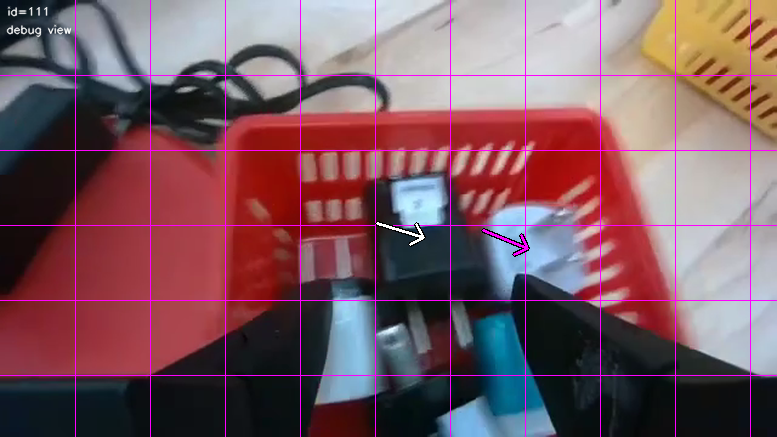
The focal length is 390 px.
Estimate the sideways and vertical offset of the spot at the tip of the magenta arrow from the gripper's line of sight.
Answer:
Right 31 mm, up 8 mm
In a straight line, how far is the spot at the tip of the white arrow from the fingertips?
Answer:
16 mm
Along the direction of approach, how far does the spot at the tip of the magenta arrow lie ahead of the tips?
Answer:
12 mm
